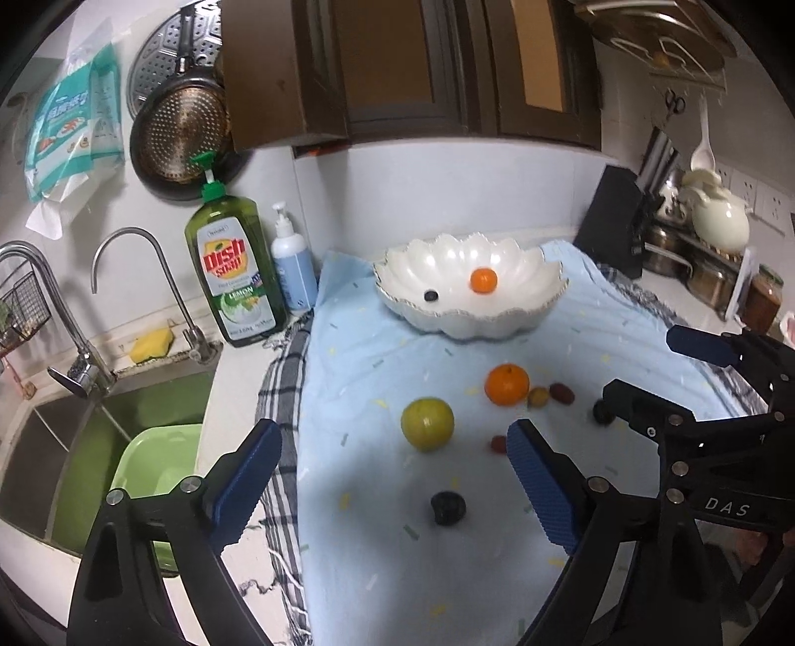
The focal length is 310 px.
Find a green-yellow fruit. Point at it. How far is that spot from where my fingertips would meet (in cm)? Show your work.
Where the fingertips would meet: pixel (393, 417), depth ≈ 13.1 cm
Green-yellow fruit: pixel (426, 420), depth ≈ 25.0 cm
Forward = object depth − fingertip depth = 25.0 − 13.1 = 11.9 cm
Right of the fingertips ≈ 2.8 cm
Down from the fingertips ≈ 3.5 cm
Distance = √(forward² + right² + down²) = √(11.9² + 2.8² + 3.5²) = 12.7 cm
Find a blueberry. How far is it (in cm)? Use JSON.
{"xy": [448, 505], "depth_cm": 20.2}
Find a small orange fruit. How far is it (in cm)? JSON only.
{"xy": [506, 386], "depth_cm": 28.7}
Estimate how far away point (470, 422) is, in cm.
28.8
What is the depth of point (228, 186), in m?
0.397
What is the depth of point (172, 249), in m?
0.420
